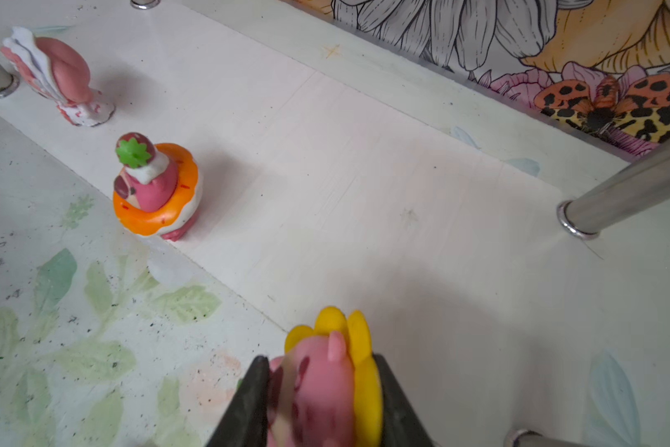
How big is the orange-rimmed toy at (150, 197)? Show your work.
Actual span ~ 5.2 cm
Edges: (140, 234), (167, 143)
Span in pixels = sqrt((167 - 140)**2 + (234 - 143)**2) = 95 px
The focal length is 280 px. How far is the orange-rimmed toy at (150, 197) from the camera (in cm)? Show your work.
Distance = focal length * actual span / span in pixels = 280 * 5.2 / 95 = 15.3 cm
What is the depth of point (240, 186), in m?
0.208
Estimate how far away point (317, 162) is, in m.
0.221
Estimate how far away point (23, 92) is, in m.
0.239
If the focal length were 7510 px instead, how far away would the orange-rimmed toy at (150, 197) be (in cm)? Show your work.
Distance = focal length * actual span / span in pixels = 7510 * 5.2 / 95 = 411.1 cm
